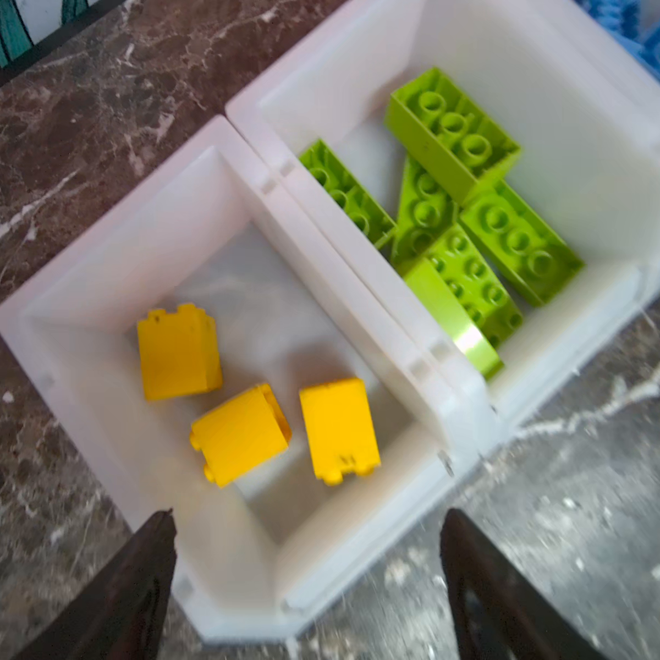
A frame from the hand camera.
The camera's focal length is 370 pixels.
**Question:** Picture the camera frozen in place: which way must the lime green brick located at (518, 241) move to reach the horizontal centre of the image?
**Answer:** left

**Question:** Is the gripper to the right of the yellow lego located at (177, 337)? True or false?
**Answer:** True

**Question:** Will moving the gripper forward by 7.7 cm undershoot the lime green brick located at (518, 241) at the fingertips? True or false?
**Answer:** True

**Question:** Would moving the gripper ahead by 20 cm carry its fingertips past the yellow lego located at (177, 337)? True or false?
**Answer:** True

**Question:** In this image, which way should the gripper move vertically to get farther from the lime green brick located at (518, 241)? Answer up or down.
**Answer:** down

